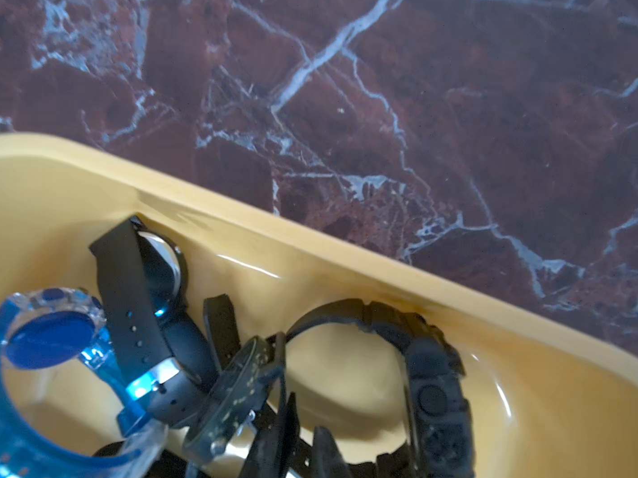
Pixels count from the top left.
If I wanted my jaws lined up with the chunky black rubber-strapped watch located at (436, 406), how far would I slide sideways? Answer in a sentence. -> The left/right displacement of the chunky black rubber-strapped watch located at (436, 406) relative to the tool tip is 4.3 cm to the right.
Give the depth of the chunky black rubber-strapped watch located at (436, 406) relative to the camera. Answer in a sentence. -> The image puts the chunky black rubber-strapped watch located at (436, 406) at a depth of 9.1 cm.
